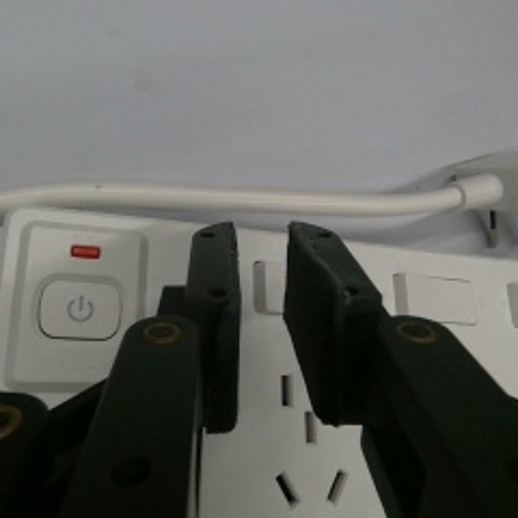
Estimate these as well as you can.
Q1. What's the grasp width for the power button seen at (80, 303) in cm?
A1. 1.8

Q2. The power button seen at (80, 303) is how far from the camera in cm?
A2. 10.7

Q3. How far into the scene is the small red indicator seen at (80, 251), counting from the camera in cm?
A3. 11.1

